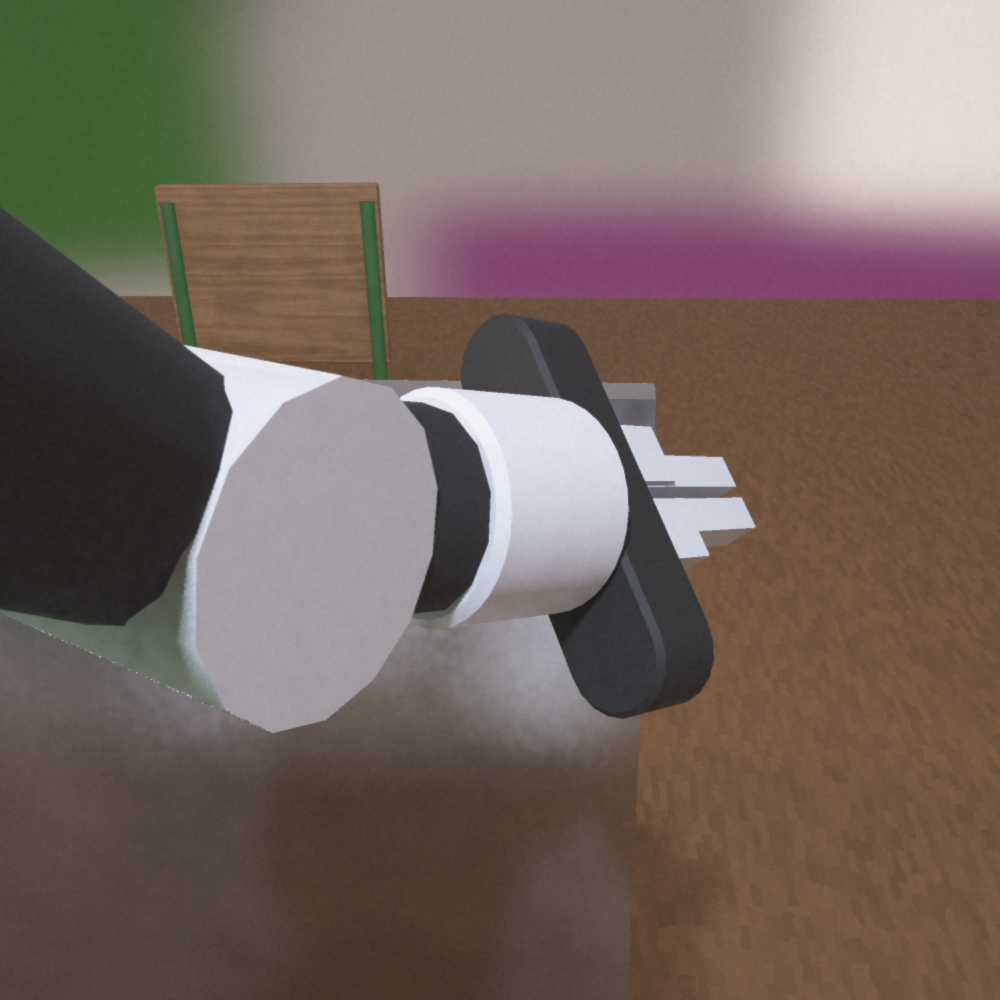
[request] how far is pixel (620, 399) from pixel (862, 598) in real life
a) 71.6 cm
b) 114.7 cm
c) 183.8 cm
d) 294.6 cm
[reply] c)
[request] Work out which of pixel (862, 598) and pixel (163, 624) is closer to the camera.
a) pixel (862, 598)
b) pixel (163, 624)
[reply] b)
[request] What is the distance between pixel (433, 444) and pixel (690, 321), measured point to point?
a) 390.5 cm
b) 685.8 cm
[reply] a)
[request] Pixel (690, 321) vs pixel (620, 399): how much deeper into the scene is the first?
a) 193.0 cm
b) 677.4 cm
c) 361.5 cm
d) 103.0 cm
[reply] c)
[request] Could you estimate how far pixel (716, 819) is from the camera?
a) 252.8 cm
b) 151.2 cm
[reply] b)
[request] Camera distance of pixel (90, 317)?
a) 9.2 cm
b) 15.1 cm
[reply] b)
